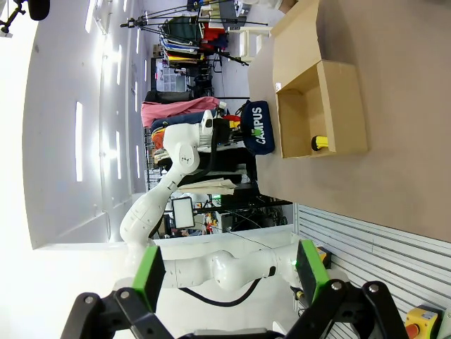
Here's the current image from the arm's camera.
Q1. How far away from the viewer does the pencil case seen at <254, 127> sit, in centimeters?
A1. Around 91.1 centimeters.

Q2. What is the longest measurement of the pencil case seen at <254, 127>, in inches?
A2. It comes to about 8.0 inches.

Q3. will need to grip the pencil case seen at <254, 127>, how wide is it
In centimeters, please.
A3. Around 10.9 centimeters, I'd say.

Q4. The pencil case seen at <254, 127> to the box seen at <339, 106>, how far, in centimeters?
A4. Roughly 49.2 centimeters.

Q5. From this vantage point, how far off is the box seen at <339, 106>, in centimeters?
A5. Somewhere near 43.3 centimeters.

